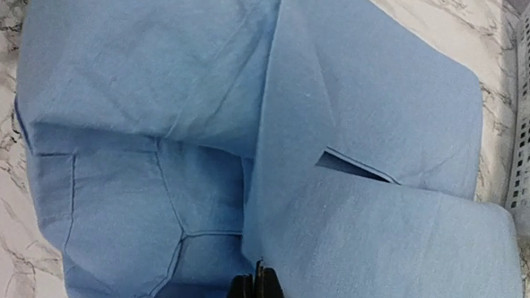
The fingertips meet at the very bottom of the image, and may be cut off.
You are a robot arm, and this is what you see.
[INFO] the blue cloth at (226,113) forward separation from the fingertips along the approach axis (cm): 8.0
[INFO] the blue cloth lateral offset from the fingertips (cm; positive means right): -0.8
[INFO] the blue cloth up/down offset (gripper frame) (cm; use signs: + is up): 2.9
